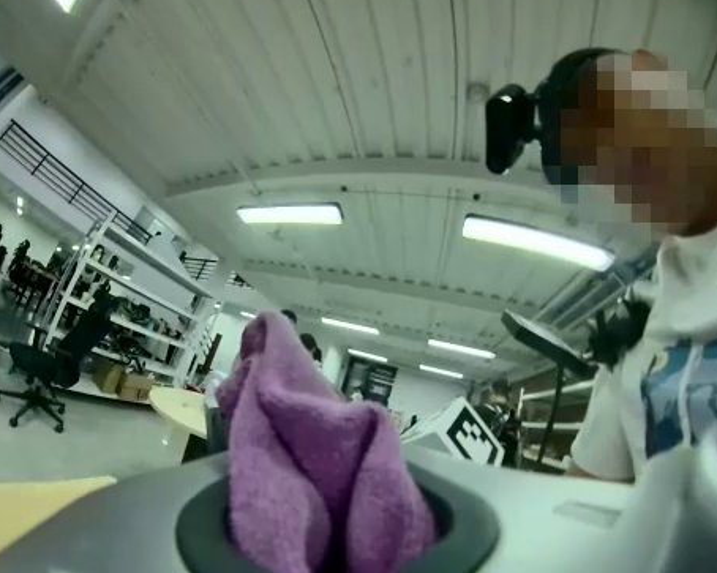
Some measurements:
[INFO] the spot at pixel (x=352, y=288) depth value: 3341 mm
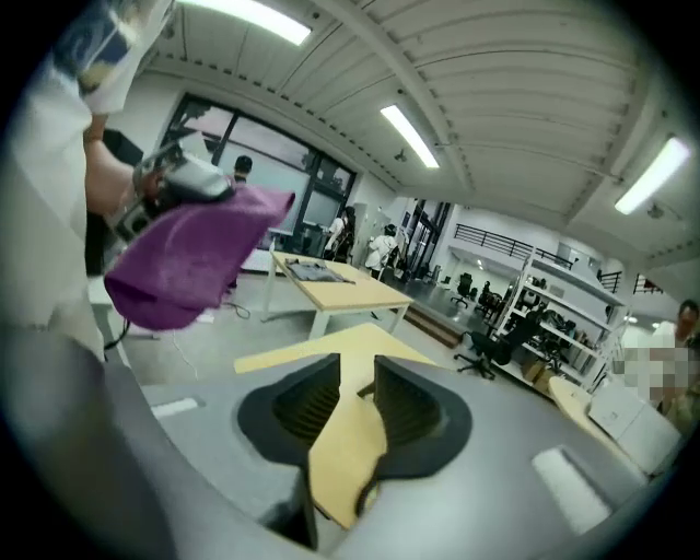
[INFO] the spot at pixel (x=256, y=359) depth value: 340 mm
